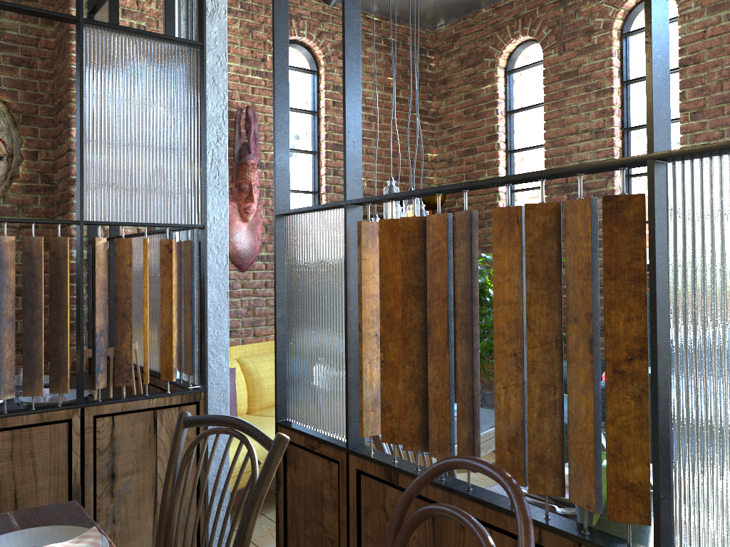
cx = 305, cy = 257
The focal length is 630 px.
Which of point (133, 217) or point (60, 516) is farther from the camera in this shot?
point (133, 217)

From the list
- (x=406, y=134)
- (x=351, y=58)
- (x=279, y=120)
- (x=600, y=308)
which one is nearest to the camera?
(x=351, y=58)

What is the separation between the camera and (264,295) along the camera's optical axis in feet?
14.6

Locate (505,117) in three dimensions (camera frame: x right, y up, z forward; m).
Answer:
(1.56, 1.10, 4.92)

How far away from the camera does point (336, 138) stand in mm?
4839

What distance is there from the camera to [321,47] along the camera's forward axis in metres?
4.79

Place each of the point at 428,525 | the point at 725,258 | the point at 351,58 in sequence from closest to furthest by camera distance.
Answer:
the point at 725,258 → the point at 428,525 → the point at 351,58

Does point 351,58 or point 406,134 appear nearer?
point 351,58

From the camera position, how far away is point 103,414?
2064 mm

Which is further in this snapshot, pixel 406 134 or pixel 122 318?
pixel 406 134

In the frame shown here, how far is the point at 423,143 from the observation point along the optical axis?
17.6 ft

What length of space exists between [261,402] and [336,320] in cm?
250

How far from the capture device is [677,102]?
12.8 ft

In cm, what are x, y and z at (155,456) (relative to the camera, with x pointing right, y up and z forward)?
(-52, -69, 216)

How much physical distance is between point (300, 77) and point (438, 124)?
4.37 feet

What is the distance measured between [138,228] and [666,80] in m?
3.06

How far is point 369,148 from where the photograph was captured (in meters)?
5.02

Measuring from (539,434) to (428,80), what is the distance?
15.6 feet

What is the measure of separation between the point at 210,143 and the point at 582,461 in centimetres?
195

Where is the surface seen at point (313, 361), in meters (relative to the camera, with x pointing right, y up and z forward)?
(0.02, -0.28, 1.68)

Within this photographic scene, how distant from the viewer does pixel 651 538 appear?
124 centimetres

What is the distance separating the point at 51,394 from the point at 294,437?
135 cm

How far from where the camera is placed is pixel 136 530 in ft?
6.97
